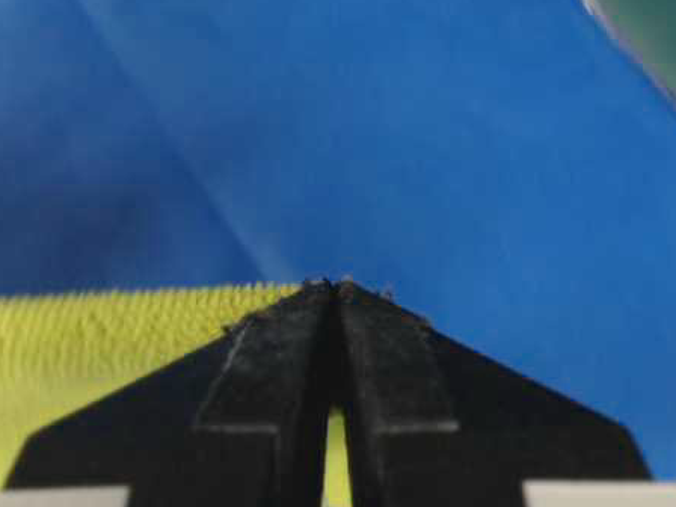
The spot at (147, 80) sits 14.2 in from the camera.
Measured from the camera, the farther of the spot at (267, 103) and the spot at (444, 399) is the spot at (267, 103).
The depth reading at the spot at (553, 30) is 14.7 in.
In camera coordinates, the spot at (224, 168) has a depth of 13.8 in.
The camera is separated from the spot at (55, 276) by 13.2 in.
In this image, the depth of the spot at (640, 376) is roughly 12.9 in.
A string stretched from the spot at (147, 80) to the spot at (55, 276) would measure 3.2 in.
